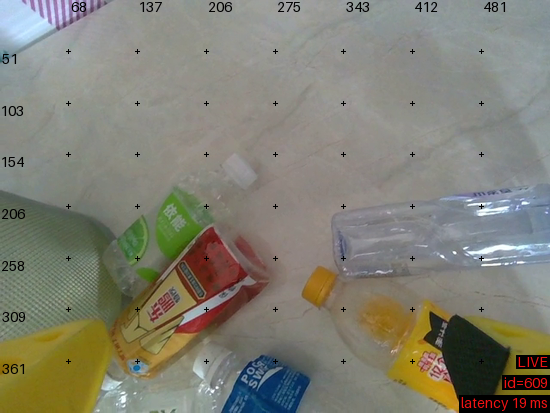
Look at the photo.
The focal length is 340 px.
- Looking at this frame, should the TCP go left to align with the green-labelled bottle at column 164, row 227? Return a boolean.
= True
